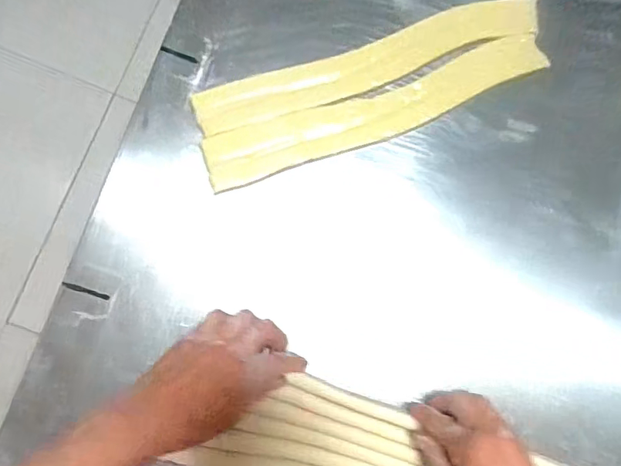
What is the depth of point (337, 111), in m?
0.472
